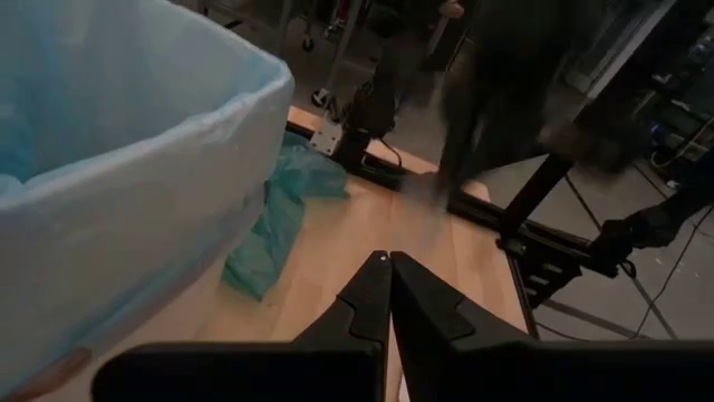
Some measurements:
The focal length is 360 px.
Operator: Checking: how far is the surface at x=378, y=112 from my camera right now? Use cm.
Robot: 66.8 cm
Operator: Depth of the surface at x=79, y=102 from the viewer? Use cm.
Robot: 27.3 cm
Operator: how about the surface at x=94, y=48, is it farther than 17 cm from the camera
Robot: Yes
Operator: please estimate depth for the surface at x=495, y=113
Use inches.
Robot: 9.7 in
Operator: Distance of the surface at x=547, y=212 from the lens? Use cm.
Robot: 284.1 cm
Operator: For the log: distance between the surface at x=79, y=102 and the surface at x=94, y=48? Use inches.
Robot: 1.7 in
